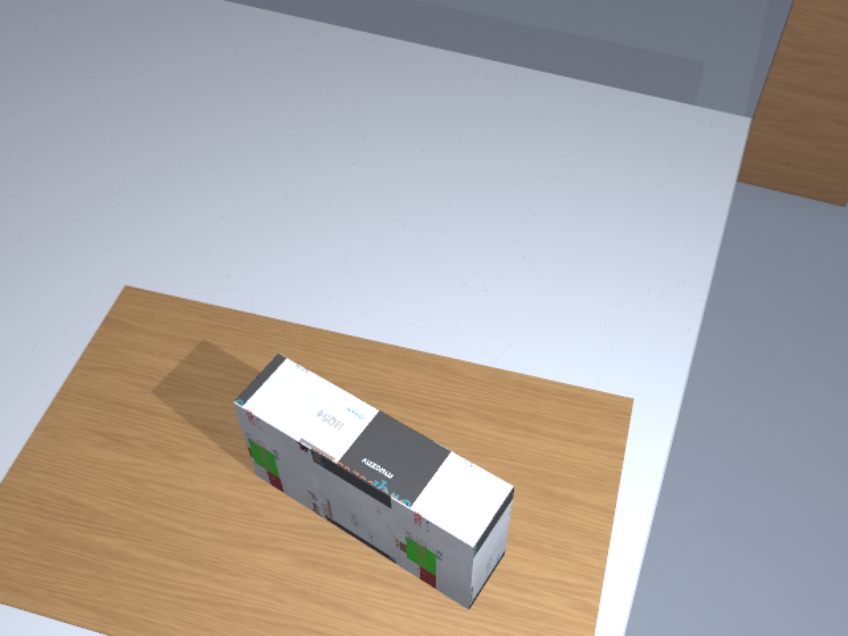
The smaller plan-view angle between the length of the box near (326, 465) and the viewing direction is 56 deg.
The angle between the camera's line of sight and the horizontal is 52 deg.
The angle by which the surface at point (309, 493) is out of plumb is 0 deg.
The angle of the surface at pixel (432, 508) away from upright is 90 deg.
